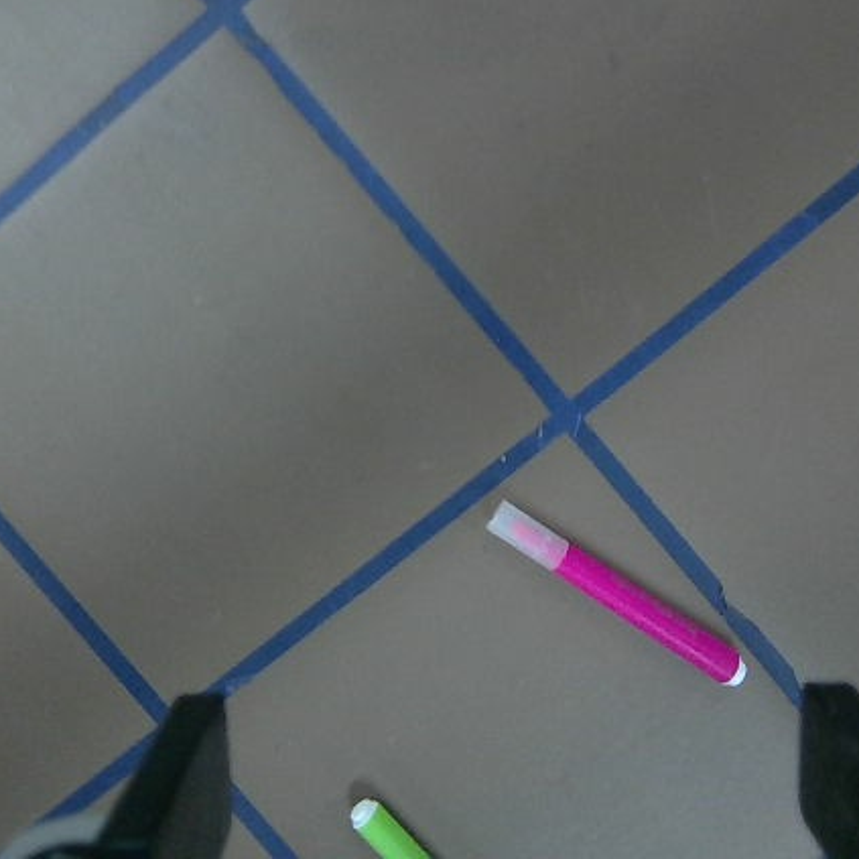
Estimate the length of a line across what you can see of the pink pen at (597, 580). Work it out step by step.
Actual size ~ 13.4 cm
Edge pixels: (496, 513), (743, 676)
Apparent size = sqrt((743 - 496)**2 + (676 - 513)**2) = 296 px
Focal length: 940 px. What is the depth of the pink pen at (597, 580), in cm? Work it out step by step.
Depth = focal length * actual size / apparent size = 940 * 13.4 / 296 = 42.6 cm
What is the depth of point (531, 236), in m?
0.420
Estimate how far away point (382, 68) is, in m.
0.417
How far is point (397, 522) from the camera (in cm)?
43.6
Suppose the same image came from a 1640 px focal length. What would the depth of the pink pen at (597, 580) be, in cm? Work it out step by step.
Depth = focal length * actual size / apparent size = 1640 * 13.4 / 296 = 74.2 cm
